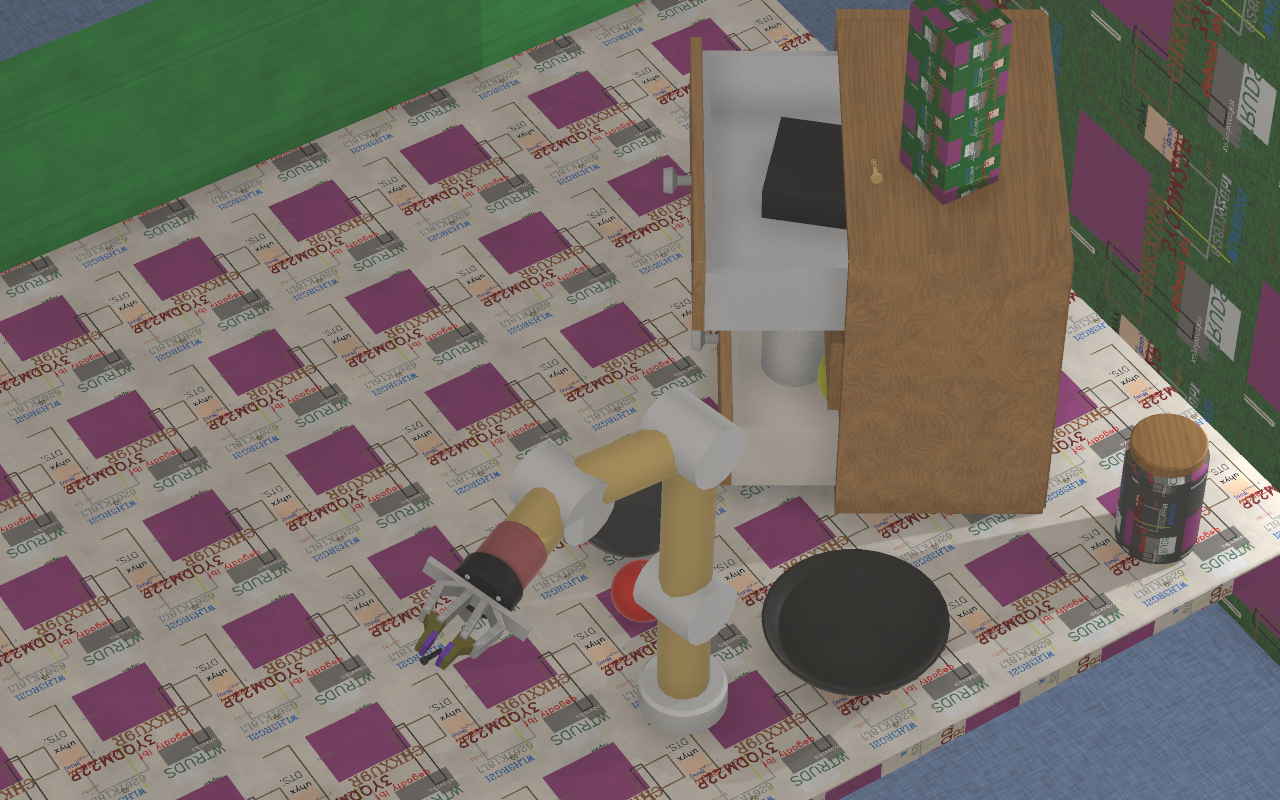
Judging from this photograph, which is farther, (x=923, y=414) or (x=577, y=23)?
(x=577, y=23)

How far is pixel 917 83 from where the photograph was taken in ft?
12.673

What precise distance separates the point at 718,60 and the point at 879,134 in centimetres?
22.6

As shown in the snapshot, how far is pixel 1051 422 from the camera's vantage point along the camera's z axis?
4019 millimetres

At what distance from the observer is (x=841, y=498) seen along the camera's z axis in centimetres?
410.2

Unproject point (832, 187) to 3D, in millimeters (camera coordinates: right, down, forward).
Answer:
(195, -215, 4037)

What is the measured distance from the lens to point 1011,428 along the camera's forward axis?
4.025 m

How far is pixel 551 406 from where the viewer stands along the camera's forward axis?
4221 millimetres

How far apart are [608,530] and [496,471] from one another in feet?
0.475

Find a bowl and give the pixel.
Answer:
(855, 621)

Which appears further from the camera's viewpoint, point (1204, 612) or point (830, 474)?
point (1204, 612)

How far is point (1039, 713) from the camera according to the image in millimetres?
4823

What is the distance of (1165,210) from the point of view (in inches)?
184.07

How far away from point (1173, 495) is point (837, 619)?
0.358 metres

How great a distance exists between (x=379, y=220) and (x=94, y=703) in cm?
73.2

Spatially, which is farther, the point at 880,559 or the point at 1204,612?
the point at 1204,612

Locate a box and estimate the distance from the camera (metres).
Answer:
[955, 95], 3.814 metres

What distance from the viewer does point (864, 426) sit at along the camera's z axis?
4.023 meters

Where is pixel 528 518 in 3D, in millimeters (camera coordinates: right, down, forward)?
(-101, 107, 3612)
